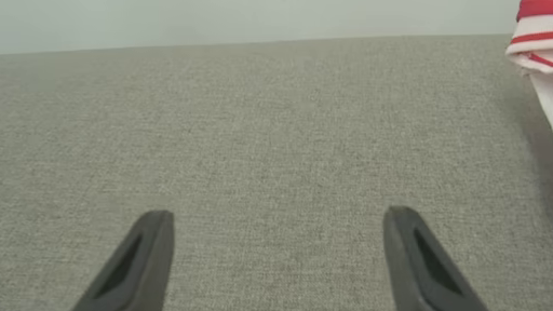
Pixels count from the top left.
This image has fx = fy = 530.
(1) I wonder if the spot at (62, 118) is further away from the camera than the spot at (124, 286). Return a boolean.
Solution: true
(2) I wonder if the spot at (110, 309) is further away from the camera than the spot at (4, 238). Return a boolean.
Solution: false
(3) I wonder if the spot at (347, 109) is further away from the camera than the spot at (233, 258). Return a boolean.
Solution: true
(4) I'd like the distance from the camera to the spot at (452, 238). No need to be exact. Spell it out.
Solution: two hundred five millimetres
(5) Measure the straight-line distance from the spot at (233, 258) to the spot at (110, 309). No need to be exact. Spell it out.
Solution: one hundred twenty-nine millimetres
